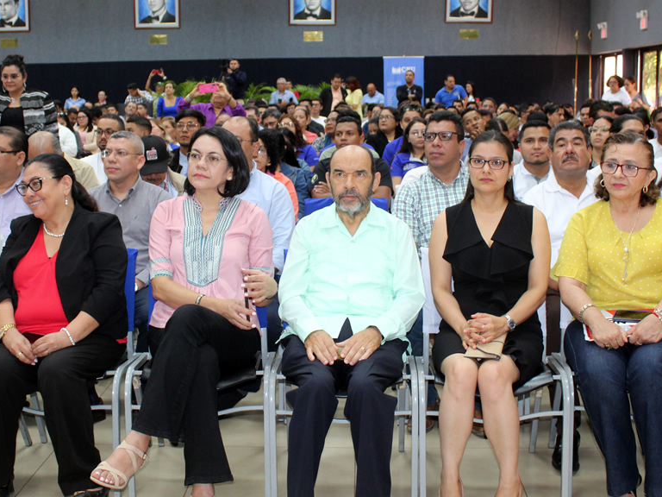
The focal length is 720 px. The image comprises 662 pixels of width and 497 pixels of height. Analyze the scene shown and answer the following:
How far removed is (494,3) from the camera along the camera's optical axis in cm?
1645

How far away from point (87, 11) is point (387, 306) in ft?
53.3

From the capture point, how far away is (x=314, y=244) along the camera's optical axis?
9.09 feet

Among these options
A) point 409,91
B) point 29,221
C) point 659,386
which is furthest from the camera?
point 409,91

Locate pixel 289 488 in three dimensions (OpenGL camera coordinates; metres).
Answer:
(-0.13, -0.78, -2.33)

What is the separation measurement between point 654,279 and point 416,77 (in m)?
13.3

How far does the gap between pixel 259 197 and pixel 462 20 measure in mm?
14184

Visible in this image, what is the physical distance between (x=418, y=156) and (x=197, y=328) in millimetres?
3162

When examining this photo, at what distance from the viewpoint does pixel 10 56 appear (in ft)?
17.0

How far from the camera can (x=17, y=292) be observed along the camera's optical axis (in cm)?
278

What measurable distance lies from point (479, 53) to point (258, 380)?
15306 millimetres

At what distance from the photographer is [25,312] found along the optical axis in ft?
8.96

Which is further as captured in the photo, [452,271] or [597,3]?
[597,3]

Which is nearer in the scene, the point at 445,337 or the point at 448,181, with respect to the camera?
the point at 445,337

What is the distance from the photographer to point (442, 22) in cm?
1658

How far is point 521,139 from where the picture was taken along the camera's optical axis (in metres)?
4.12

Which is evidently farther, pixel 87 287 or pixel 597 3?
pixel 597 3

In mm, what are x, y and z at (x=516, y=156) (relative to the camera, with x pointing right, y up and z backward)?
(1589, 785, -6147)

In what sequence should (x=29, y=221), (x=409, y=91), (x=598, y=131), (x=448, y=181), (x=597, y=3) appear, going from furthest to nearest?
(x=597, y=3), (x=409, y=91), (x=598, y=131), (x=448, y=181), (x=29, y=221)

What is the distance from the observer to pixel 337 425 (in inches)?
131

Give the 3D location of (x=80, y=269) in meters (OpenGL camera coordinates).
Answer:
(-0.95, -0.08, -2.73)

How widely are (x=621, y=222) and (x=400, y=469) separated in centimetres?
129

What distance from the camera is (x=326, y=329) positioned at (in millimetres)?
2631
